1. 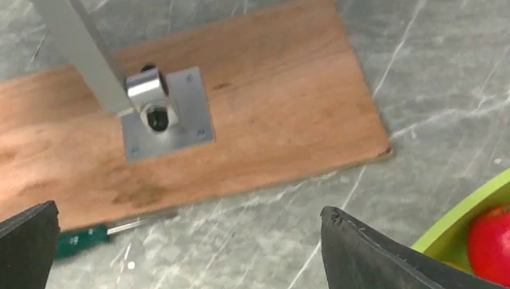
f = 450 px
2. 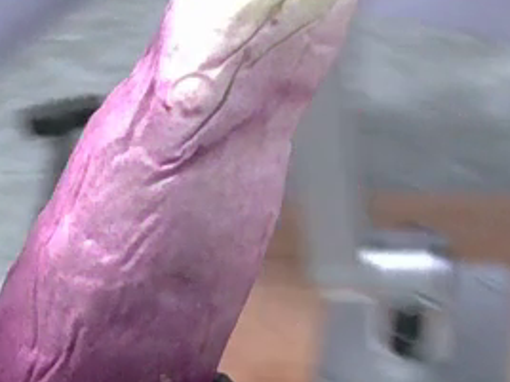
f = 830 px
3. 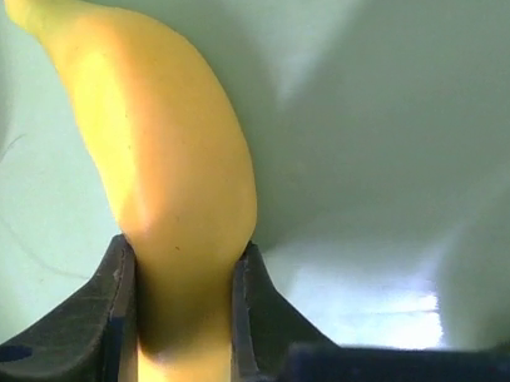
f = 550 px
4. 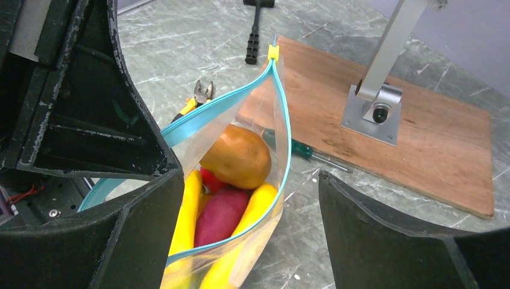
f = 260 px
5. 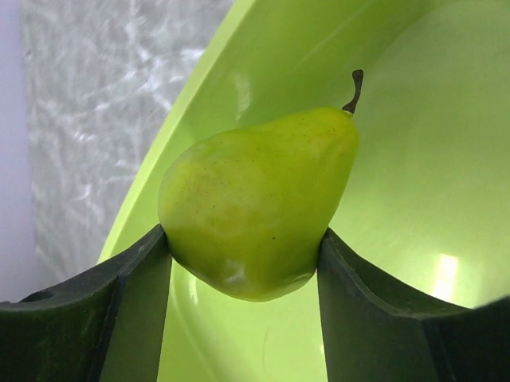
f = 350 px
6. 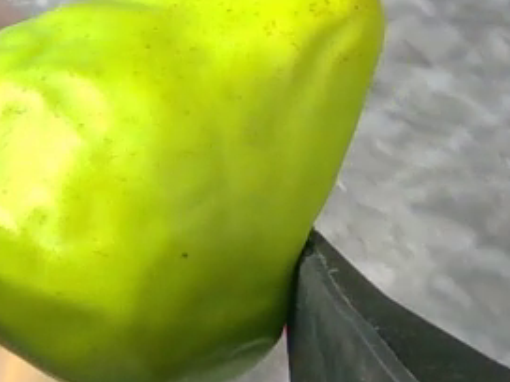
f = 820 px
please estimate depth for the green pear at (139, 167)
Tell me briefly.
Maybe 11.3 cm.
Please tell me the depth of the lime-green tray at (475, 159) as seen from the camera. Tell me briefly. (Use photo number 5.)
Around 15.9 cm.
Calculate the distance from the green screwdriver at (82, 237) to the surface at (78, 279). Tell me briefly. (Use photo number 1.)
Around 4.3 cm, point to point.
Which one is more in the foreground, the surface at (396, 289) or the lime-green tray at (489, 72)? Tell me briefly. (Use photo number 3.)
The lime-green tray at (489, 72) is nearer.
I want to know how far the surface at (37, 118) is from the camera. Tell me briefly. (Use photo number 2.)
The camera is 68.8 cm from the surface at (37, 118).
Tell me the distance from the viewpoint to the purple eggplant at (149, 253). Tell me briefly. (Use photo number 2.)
Looks like 11.5 cm.
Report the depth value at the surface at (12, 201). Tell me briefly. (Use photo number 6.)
Around 11.3 cm.
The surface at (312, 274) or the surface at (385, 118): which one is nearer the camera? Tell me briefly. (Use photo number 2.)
The surface at (312, 274), it seems.
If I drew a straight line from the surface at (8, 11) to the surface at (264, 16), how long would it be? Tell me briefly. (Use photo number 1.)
Estimated: 38.4 cm.
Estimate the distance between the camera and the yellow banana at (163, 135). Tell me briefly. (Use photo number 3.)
Roughly 11.6 cm.
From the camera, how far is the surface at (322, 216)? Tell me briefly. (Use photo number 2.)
Estimated at 40.9 cm.
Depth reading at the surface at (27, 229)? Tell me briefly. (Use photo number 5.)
Roughly 48.4 cm from the viewpoint.
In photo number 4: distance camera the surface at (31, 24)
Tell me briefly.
I'd say 9.7 cm.
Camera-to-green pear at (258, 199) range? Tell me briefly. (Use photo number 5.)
It's 11.5 cm away.
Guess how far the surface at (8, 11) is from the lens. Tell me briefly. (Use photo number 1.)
It's 62.4 cm away.
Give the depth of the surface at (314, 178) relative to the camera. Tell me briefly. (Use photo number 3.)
Roughly 14.3 cm.
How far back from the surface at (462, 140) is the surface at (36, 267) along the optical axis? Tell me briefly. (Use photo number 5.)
Close to 34.3 cm.
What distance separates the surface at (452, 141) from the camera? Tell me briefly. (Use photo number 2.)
60.1 cm from the camera.
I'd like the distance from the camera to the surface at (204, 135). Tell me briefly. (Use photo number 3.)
Roughly 12.0 cm from the viewpoint.
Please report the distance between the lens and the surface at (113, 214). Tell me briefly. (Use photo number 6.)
11.2 cm.
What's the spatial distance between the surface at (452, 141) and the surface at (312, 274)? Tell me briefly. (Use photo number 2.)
It comes to 21.5 cm.
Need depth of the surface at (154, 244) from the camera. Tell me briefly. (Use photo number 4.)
Close to 10.8 cm.
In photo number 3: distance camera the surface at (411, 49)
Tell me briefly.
It's about 12.3 cm away.
